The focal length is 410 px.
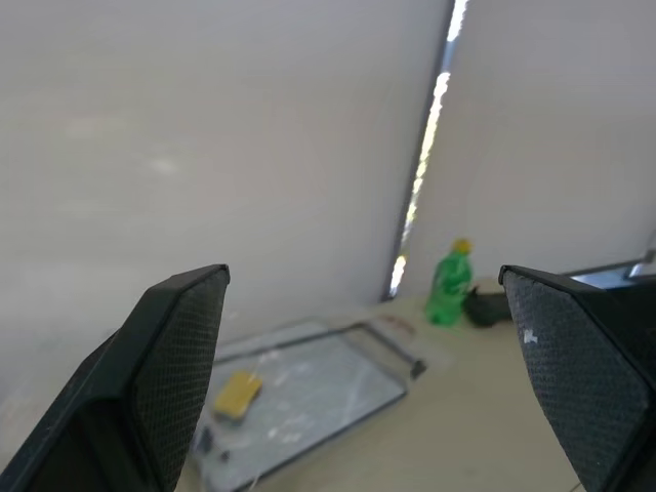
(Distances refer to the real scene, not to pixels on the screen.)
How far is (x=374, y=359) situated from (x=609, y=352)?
1.759 ft

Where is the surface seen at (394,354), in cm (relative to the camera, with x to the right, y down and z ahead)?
(9.6, 15.5, 58.5)

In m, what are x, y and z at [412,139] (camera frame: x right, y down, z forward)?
(0.187, -0.237, 0.893)

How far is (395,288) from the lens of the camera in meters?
1.063

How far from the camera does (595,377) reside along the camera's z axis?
6.9 cm

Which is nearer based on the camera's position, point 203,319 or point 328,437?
point 203,319

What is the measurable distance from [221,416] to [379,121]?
636 millimetres

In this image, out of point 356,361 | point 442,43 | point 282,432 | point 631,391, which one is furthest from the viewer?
point 442,43

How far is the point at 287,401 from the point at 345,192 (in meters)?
0.493

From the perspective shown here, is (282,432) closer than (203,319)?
No

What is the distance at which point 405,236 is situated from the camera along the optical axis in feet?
3.283

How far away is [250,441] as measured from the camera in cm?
42.5

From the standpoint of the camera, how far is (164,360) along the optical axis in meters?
0.068

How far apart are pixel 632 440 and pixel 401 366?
1.729 ft

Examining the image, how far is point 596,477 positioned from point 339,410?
0.446m

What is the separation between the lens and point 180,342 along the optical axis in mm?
74

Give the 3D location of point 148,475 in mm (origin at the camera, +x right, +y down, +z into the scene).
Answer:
(-29, 37, 65)

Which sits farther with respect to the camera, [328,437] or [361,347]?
[361,347]

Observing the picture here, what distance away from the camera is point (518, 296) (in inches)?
3.84

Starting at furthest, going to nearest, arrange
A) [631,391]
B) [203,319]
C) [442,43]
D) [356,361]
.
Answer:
[442,43], [356,361], [203,319], [631,391]

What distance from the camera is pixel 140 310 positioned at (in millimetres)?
73

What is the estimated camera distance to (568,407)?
77 mm
